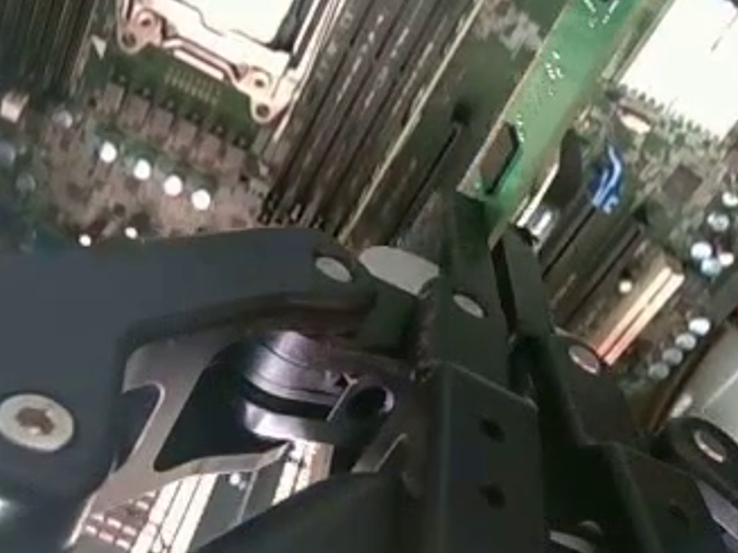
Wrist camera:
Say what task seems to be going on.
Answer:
Handling a computer module over a motherboard
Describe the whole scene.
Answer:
A black mechanical gripper with metal screws reaches over a computer circuit board crowded with slots, sockets and small components. A thin green circuit board stands at the gripper's fingertips, beside rows of long dark slots. Shiny round-topped components are scattered across the board on both sides.
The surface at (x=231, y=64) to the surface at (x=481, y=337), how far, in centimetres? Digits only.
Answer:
24.5
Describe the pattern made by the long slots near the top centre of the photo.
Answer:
Dark parallel stripes
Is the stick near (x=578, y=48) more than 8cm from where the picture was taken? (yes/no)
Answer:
Yes.
